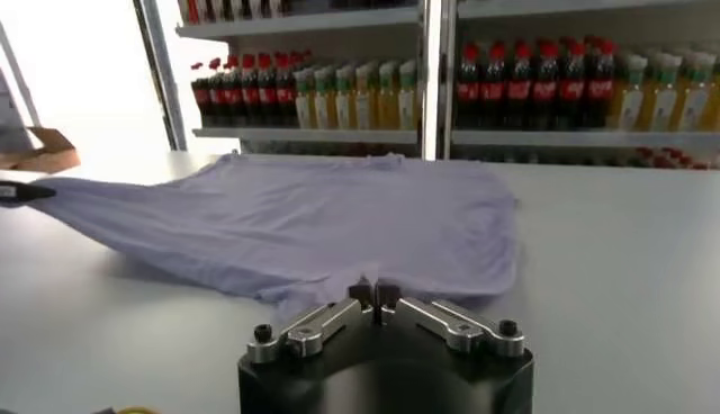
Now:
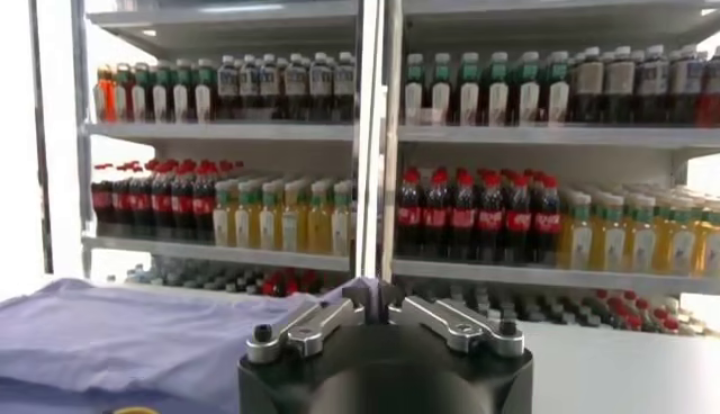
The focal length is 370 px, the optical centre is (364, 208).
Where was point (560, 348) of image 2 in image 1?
[582, 178]
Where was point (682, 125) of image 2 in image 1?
out of view
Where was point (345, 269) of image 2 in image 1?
[413, 141]
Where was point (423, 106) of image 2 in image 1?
out of view
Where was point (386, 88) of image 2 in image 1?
out of view
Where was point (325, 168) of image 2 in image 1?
[386, 50]
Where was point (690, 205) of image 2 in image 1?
out of view
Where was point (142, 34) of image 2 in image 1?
out of view
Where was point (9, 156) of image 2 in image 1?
[102, 63]
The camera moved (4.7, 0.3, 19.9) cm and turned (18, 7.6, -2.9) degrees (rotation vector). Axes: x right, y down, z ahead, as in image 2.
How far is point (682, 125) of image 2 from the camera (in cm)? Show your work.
Match in image 1: out of view, so can't triangulate
Estimated depth ~ 90.3 cm
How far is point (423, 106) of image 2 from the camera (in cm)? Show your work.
Match in image 1: out of view, so can't triangulate
Estimated depth ~ 103.2 cm
